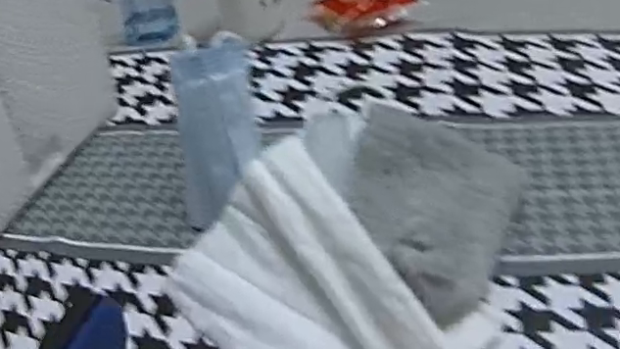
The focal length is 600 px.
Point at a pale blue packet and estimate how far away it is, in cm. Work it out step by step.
Position in the image: (215, 126)
Edges: (209, 41), (226, 203)
Size in pixels = √((226 - 209)² + (203 - 41)²) = 163 px
True size ≈ 7.1 cm
Depth = focal length × true size / size in pixels = 600 × 7.1 / 163 = 26.1 cm
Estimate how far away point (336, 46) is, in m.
0.45
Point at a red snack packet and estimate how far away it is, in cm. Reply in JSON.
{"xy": [361, 7], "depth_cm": 44.4}
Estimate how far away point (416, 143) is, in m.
0.25
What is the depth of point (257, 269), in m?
0.23
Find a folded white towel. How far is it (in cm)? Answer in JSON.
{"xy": [318, 293], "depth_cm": 21.5}
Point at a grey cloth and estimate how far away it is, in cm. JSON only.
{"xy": [430, 209], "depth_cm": 22.6}
